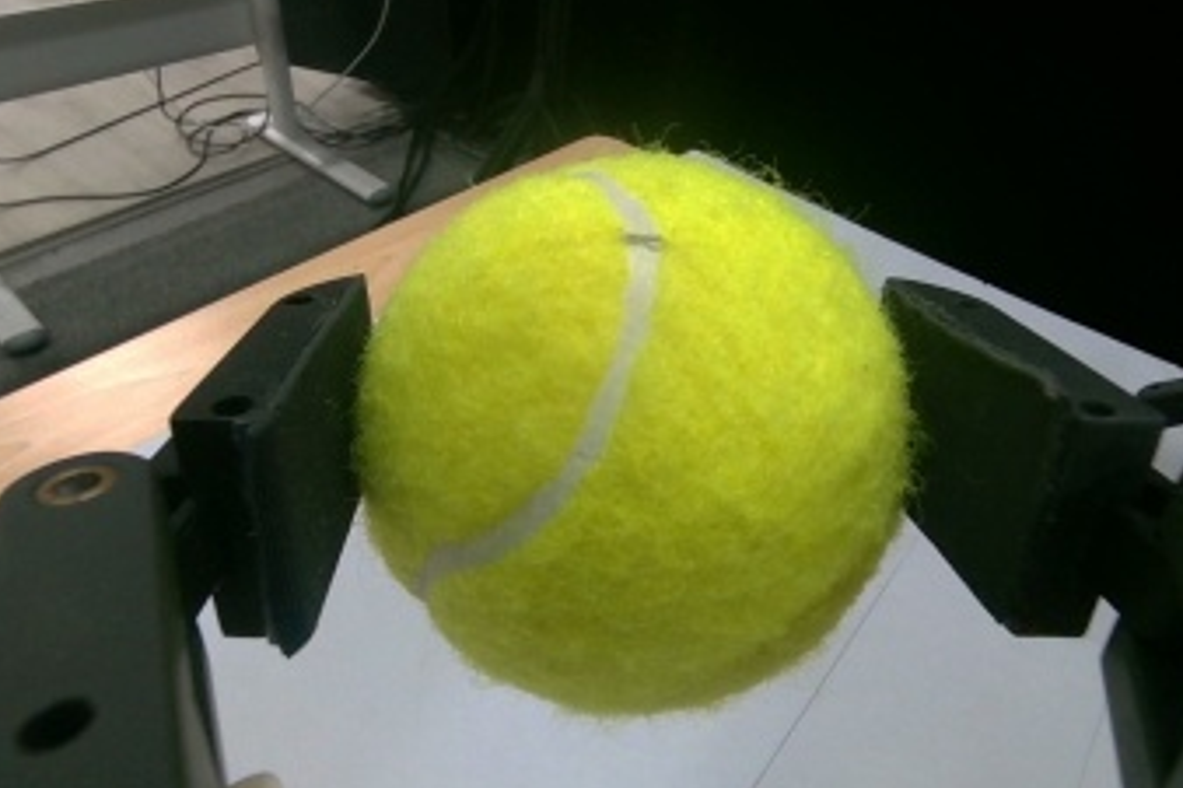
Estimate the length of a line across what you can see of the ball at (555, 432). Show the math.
True size ≈ 6.7 cm
Edge pixels: (358, 432), (908, 432)
Size in pixels = 908 - 358 = 550 px
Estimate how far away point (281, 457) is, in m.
0.078
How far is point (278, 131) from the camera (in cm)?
192.6
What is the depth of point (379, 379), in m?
0.094
